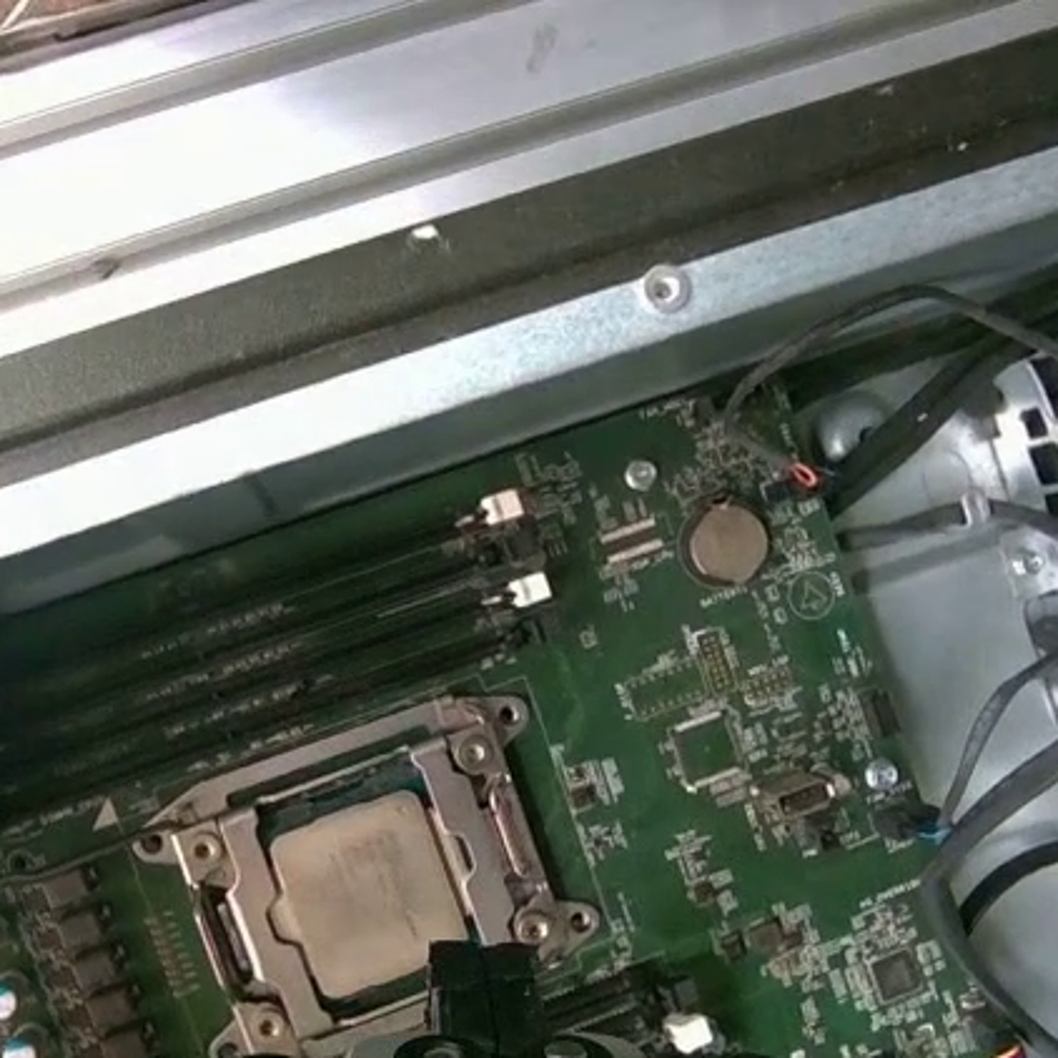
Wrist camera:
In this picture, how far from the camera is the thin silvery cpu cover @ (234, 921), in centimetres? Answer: Roughly 24.0 cm
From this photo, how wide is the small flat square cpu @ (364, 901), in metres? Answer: Roughly 0.044 m
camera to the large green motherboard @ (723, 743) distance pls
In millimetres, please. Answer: Roughly 256 mm
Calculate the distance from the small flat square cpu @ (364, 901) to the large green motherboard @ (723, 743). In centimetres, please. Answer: Roughly 9.9 cm
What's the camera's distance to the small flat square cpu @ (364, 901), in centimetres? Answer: Roughly 24.0 cm
